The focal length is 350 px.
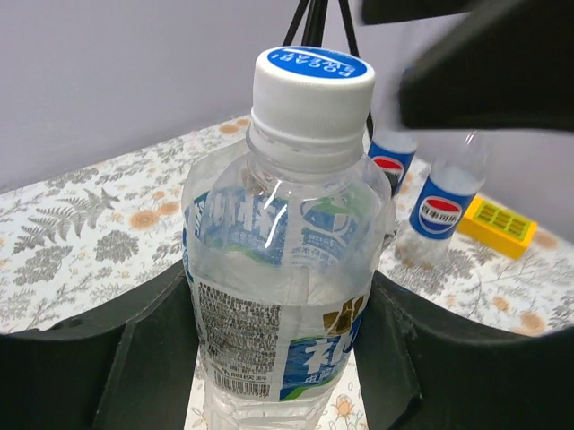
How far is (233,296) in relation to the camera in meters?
0.092

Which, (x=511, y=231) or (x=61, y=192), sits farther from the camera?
(x=61, y=192)

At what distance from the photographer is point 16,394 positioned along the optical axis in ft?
0.154

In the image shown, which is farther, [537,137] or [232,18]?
[232,18]

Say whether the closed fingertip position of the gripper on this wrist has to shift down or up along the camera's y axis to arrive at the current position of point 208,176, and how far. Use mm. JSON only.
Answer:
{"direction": "up", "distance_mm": 30}

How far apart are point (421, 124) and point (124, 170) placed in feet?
2.023

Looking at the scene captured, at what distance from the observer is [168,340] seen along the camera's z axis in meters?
0.098

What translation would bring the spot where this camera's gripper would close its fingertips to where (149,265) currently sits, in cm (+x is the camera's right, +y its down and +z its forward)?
(-17.3, 4.5, 31.8)

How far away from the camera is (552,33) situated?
0.203 ft

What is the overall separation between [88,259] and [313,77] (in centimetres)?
48.2

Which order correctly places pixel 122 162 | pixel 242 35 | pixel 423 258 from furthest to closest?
pixel 242 35 → pixel 122 162 → pixel 423 258

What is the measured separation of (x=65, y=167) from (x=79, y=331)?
0.639 meters

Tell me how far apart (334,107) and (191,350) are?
0.095m

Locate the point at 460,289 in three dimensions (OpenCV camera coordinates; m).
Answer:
(0.244, 0.097, 0.473)

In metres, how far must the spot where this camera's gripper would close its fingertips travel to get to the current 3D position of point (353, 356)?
0.295

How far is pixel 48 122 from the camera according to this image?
1.797ft

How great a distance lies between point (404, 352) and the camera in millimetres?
79

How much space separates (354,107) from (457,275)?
1.588 feet

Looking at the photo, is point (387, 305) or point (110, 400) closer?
point (110, 400)

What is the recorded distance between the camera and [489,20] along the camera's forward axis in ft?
0.201

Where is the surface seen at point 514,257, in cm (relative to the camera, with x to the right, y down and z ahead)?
(34.8, 5.8, 51.6)

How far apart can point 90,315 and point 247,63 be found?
0.737 meters

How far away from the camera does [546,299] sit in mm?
470

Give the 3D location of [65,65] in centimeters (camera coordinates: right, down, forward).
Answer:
(-32.2, -22.8, 52.0)

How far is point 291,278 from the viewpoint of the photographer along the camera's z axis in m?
0.089

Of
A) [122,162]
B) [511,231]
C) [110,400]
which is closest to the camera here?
[110,400]

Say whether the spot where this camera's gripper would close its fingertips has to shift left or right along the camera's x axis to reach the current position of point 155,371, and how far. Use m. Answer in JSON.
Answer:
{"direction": "left", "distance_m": 0.030}
